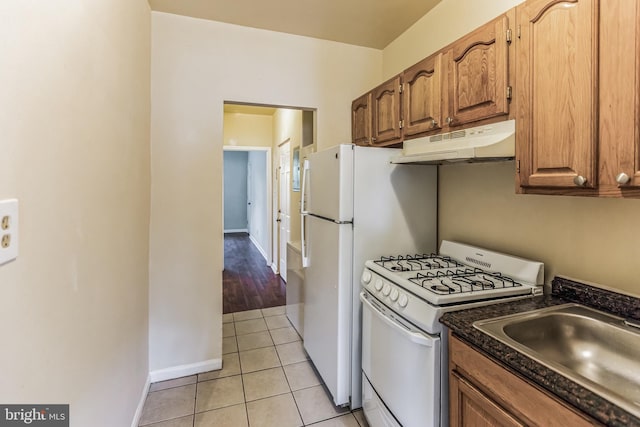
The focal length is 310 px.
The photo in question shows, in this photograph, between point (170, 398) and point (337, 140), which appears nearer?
point (170, 398)

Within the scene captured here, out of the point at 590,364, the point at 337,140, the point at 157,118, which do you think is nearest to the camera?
the point at 590,364

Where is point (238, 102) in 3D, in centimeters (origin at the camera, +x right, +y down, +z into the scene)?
(-66, -90, 252)

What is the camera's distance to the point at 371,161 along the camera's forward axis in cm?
198

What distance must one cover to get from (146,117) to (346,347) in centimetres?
203

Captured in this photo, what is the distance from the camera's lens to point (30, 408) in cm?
81

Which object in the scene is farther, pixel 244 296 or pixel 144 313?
pixel 244 296

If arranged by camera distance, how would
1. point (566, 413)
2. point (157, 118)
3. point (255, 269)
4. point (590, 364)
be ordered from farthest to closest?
point (255, 269)
point (157, 118)
point (590, 364)
point (566, 413)

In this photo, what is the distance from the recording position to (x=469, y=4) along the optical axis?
1.94 m

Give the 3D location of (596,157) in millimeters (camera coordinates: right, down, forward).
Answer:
(915, -185, 1034)

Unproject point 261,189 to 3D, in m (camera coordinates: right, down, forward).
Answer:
(-1.33, -0.55, 7.12)

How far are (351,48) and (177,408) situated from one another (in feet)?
10.2

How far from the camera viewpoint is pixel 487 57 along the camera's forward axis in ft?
4.66

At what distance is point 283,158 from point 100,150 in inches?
140

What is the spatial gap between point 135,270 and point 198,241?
0.56 metres

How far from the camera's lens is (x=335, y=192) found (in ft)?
6.50

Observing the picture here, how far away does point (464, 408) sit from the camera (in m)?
1.16

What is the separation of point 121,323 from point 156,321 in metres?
0.79

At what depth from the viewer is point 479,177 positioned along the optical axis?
191 cm

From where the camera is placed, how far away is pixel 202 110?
239 centimetres

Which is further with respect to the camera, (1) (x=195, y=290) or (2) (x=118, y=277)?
(1) (x=195, y=290)

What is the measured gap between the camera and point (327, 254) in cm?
211

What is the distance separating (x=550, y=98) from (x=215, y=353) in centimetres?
263
